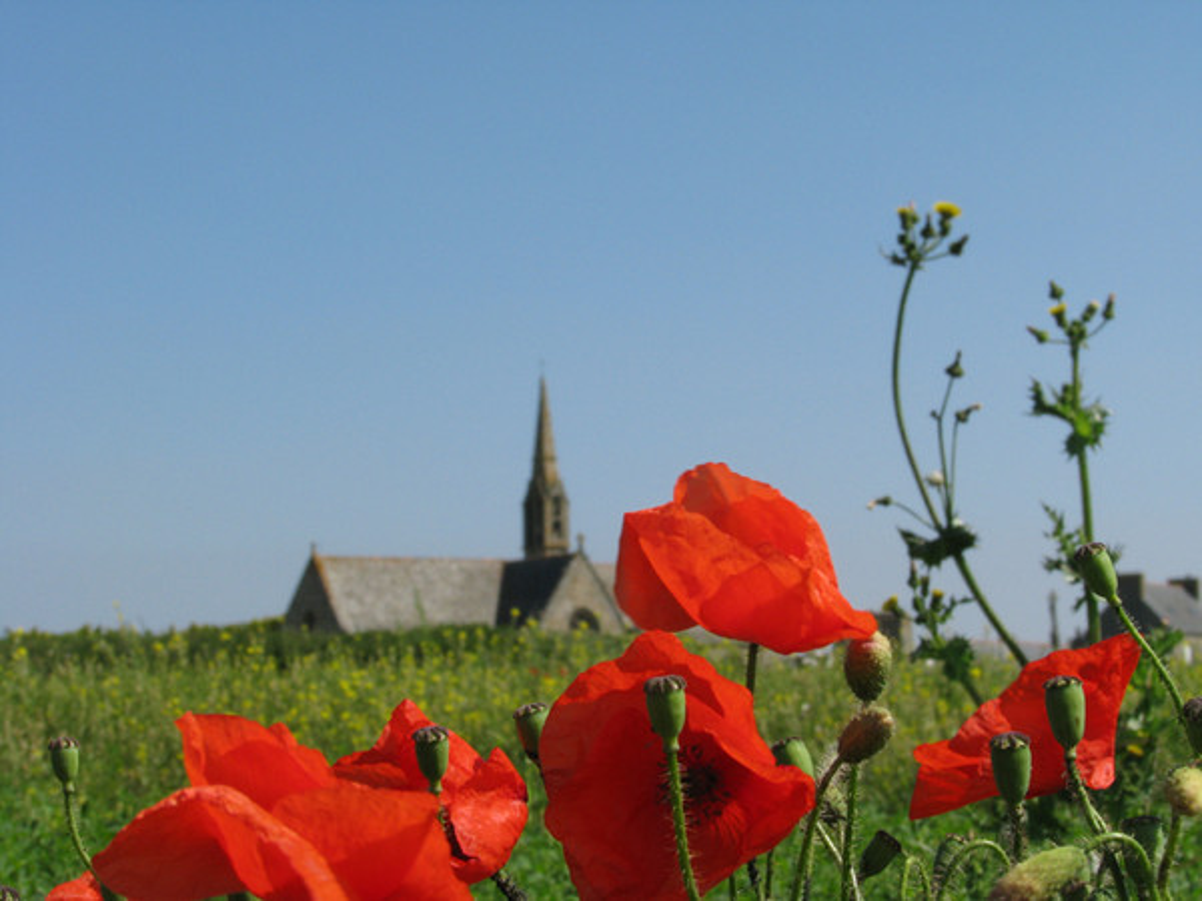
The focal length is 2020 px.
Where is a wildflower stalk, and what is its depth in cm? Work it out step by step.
Pixel: (912, 459)
Endpoints: (912, 255), (1020, 663)
Size in pixels = √((1020 - 912)² + (663 - 255)²) = 422 px
Actual size ≈ 25.0 cm
Distance from the camera = focal length · actual size / size in pixels = 2020 · 25.0 / 422 = 119.7 cm
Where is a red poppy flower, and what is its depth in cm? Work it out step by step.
Pixel: (734, 567)
Endpoints: (622, 529), (874, 619)
Size in pixels = √((874 - 622)² + (619 - 529)²) = 268 px
Actual size ≈ 6.6 cm
Distance from the camera = focal length · actual size / size in pixels = 2020 · 6.6 / 268 = 49.7 cm
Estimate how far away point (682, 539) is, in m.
0.496
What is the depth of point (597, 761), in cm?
48.8
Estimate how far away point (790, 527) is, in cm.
50.6
